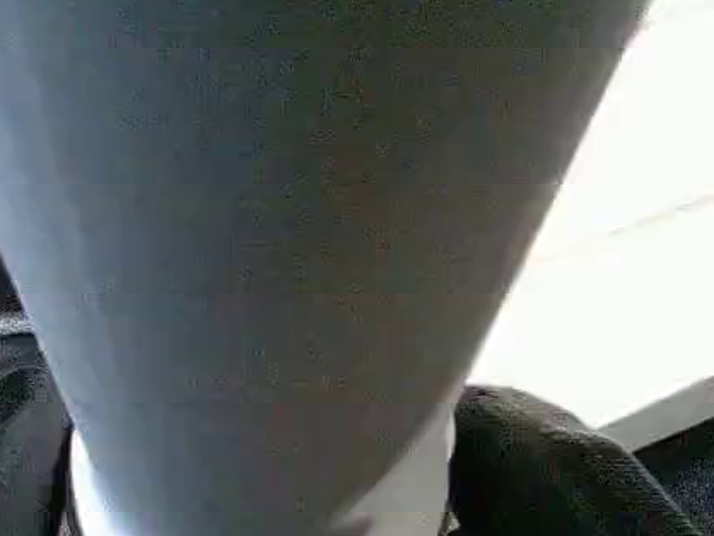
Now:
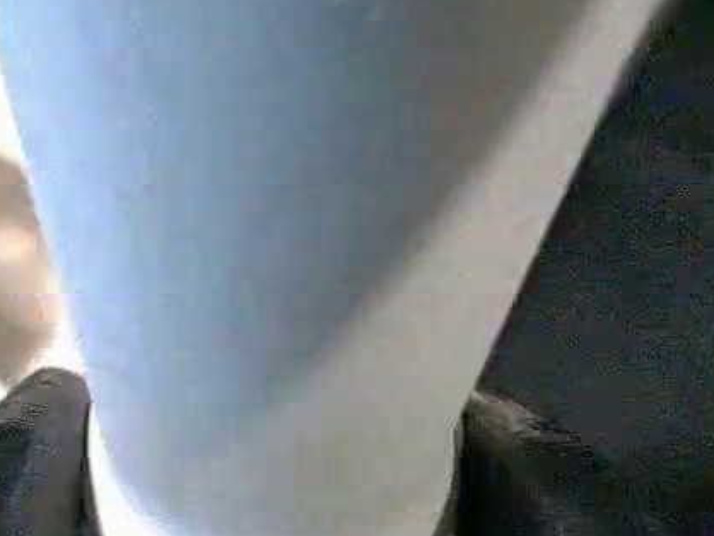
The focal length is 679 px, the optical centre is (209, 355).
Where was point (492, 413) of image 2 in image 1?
on the gripper
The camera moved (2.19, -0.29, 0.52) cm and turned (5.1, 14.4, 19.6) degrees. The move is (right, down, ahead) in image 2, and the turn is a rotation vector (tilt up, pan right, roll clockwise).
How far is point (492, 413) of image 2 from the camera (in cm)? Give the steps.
In image 1: it moves with the camera, so can't triangulate
Depth ≈ 8.6 cm
